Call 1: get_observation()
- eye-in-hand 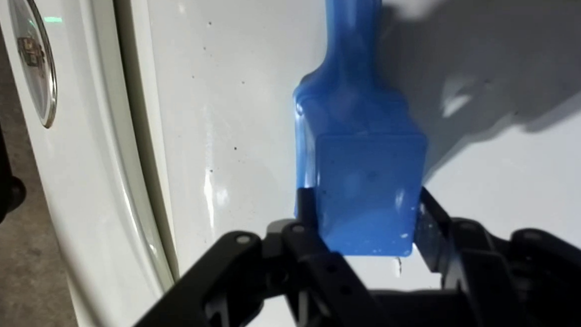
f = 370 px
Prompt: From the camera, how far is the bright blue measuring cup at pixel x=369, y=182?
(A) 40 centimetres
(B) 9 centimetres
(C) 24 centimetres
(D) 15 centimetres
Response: D

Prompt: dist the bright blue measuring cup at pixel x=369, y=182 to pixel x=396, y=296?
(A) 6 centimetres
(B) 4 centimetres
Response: A

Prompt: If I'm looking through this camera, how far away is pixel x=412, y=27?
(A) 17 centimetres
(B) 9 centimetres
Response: A

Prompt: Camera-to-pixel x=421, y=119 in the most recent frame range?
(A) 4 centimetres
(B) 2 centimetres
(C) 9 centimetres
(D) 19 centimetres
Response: D

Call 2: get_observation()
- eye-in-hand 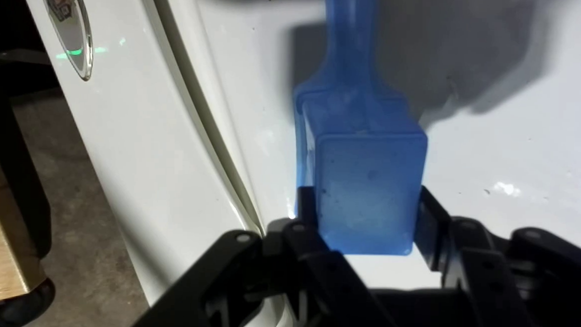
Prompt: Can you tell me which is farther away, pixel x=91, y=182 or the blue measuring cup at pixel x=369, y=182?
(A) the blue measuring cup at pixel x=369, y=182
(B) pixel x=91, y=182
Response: B

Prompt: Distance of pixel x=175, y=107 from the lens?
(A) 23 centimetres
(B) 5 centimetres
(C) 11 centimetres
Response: A

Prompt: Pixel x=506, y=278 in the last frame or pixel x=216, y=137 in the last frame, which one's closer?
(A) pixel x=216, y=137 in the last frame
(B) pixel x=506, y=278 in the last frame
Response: B

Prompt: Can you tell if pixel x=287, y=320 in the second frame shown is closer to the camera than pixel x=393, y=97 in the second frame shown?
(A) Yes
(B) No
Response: B

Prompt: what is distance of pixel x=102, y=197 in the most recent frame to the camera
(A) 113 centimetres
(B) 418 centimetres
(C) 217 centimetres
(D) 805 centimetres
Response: A

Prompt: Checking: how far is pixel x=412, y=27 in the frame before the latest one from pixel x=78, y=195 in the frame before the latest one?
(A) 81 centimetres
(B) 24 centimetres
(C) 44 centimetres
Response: B

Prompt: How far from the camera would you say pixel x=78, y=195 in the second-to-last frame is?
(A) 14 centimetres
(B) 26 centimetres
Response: B

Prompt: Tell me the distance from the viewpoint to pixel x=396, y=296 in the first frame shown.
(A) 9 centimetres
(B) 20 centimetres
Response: A

